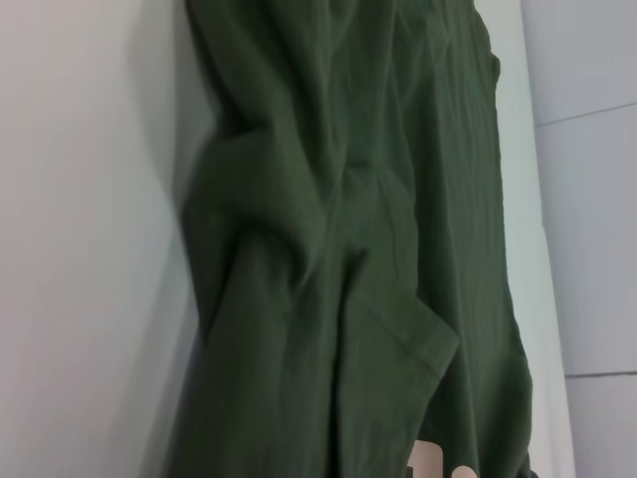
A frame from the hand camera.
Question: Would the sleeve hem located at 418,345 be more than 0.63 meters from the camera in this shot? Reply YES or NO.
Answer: NO.

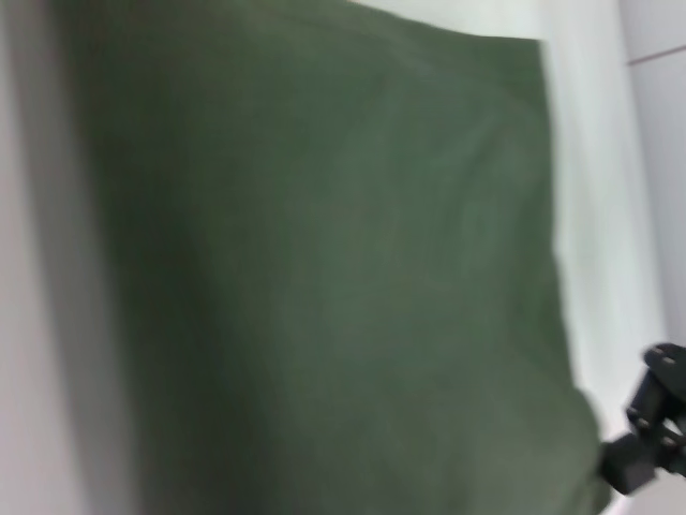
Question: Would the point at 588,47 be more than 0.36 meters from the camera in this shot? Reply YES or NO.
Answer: YES.

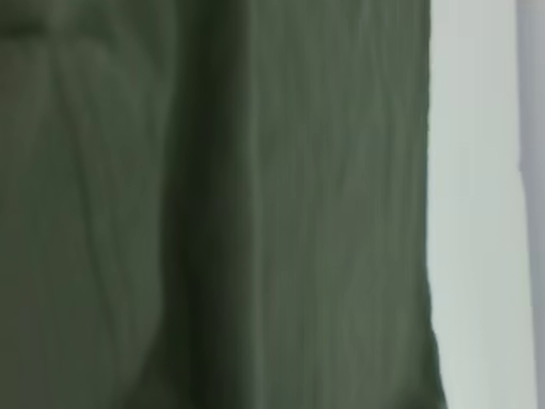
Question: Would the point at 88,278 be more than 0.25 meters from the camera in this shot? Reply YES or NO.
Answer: NO.

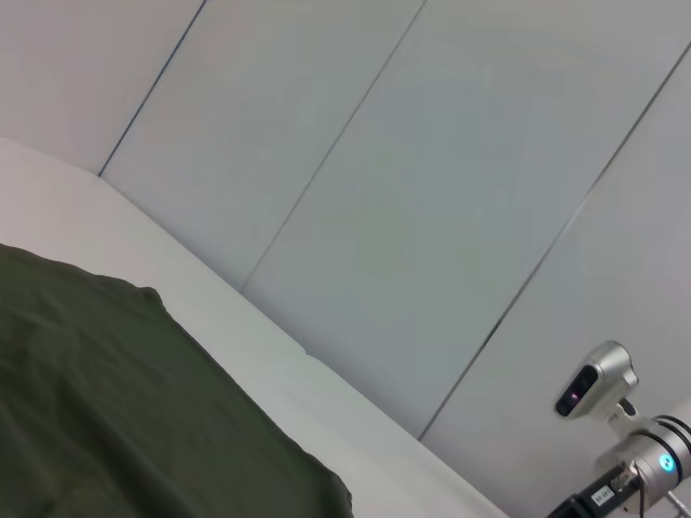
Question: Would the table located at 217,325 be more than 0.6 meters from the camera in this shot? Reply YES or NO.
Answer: YES.

